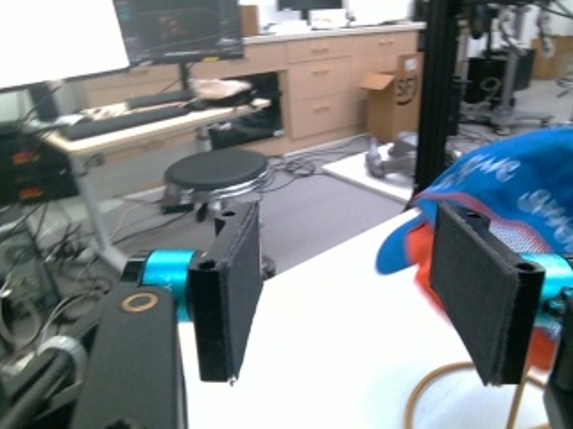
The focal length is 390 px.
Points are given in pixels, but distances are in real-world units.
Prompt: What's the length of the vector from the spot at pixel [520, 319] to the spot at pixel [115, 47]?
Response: 1.72 m

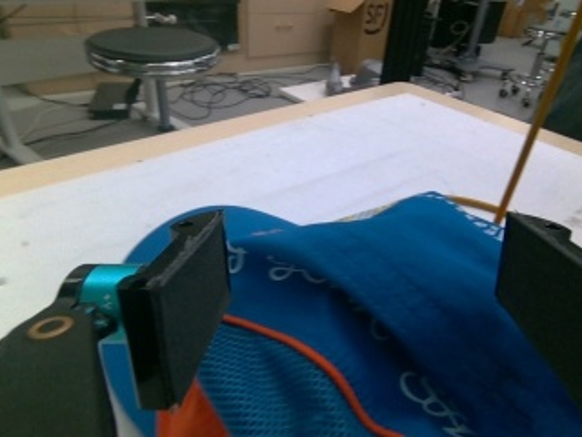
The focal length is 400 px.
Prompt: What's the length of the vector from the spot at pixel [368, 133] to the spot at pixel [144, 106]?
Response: 1.86 m

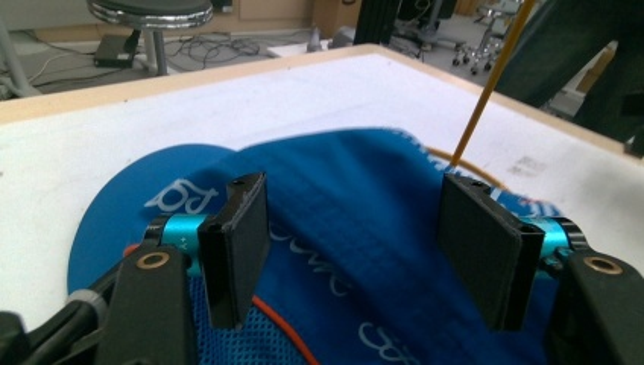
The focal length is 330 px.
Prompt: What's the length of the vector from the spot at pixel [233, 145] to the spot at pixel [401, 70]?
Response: 0.33 m

